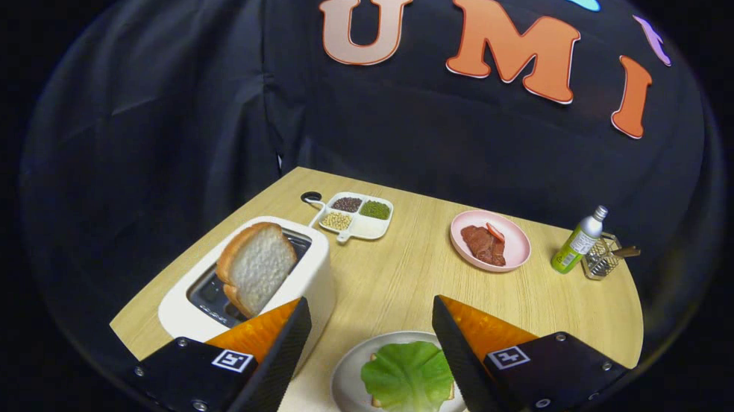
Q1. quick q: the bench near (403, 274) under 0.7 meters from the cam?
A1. Yes

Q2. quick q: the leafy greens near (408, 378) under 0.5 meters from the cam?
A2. Yes

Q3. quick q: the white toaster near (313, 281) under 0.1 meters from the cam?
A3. No

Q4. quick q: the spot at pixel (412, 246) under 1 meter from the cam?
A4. Yes

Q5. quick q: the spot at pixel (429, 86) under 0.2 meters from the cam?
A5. No

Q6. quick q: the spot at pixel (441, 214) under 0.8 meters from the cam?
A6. Yes

